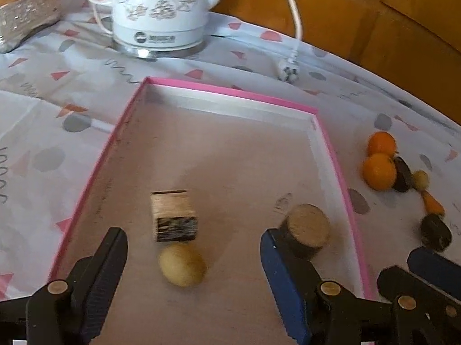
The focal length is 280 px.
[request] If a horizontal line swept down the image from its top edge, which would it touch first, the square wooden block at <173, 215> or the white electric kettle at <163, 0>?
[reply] the white electric kettle
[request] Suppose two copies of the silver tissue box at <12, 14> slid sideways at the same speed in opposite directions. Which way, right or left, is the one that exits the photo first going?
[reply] left
